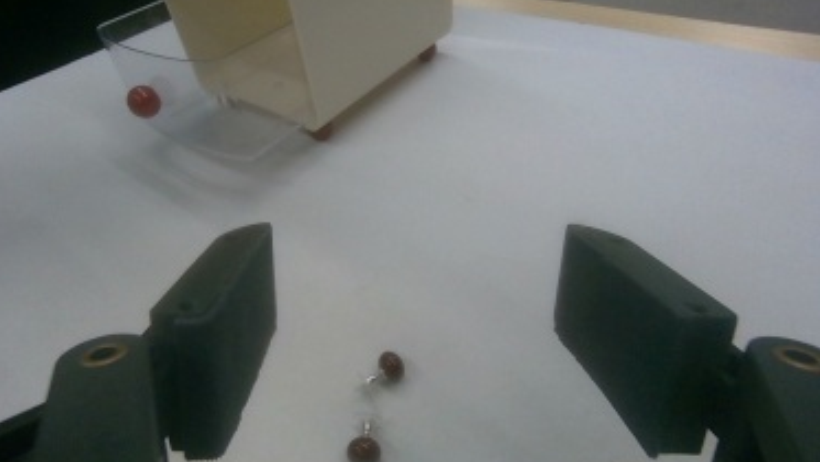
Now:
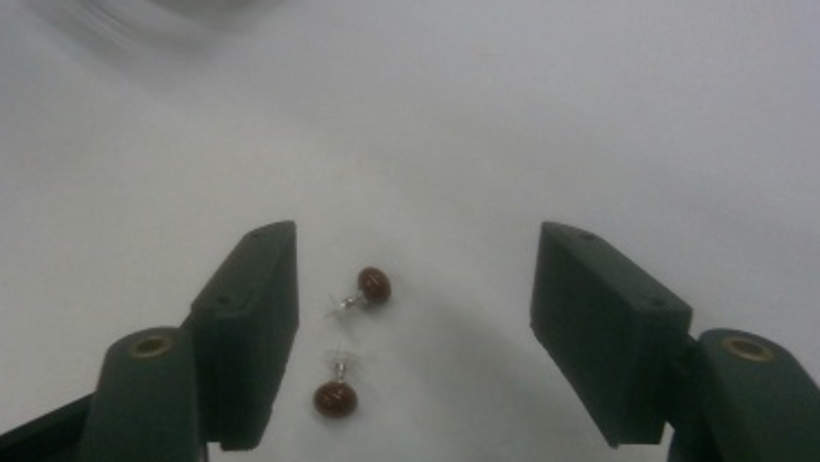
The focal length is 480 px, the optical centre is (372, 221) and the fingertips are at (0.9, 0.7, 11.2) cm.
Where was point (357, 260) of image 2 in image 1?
[378, 347]
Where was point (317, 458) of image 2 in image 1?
out of view
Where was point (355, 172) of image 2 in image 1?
[373, 284]
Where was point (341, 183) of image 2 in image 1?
[363, 291]
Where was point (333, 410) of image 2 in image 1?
[363, 460]
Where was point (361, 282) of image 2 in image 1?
[381, 363]
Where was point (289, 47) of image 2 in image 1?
[319, 194]
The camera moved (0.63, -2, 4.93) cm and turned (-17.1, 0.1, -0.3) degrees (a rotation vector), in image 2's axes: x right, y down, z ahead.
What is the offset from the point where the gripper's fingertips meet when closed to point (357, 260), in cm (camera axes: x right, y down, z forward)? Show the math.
Same point in image 1: (378, 347)
Lens distortion: small
Without the rotation = (378, 347) rotated by (17.1, -0.1, 0.3) degrees = (377, 201)
Shift in y = 201 - 260 = -59 px
Pixels from centre = 201 - 221 = -20 px
Depth = (focal length * move down - pixels from centre * move ahead) / shift = (480 * (-2) - (-20) * 4.93) / (-59) = (-960 - (-98.6)) / (-59) = -861.4 / (-59) = 14.6 cm
Right of the camera = (x - centre x) * depth / focal length = (357 - 372) * 14.6 / 480 = -0.5 cm
Down from the camera = (y - centre y) * depth / focal length = (260 - 221) * 14.6 / 480 = 1.2 cm
Offset = (right, down, depth) - fingertips = (-0.5, 1.2, 14.6) - (0.9, 0.7, 11.2) = (-1.4, 0.5, 3.4) cm
Is that point where the fingertips would close? no
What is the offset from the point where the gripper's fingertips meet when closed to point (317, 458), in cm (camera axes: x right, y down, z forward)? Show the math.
Same point in image 1: out of view, so can't triangulate
Estimated depth ≈ 12.2 cm
Right of the camera = (x - centre x) * depth / focal length = (317 - 372) * 12.2 / 480 = -1.4 cm
Down from the camera = (y - centre y) * depth / focal length = (458 - 221) * 12.2 / 480 = 6.0 cm
Offset = (right, down, depth) - fingertips = (-1.4, 6.0, 12.2) - (0.9, 0.7, 11.2) = (-2.3, 5.3, 1.0) cm
Is that point where the fingertips would close? no
